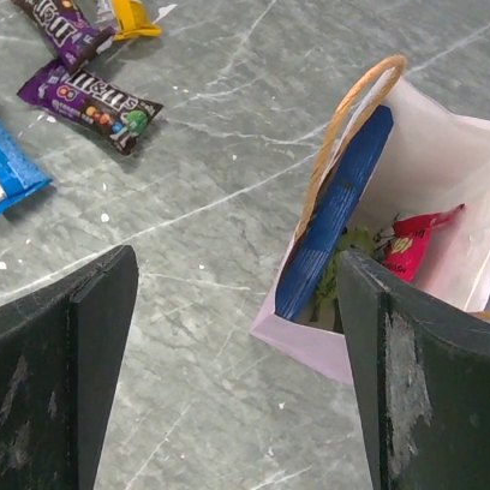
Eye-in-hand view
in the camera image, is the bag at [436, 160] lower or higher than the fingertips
higher
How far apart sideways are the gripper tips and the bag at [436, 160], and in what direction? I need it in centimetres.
right: 11.8 cm
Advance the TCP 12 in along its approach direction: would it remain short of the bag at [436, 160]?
no
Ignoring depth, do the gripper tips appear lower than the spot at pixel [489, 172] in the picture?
yes
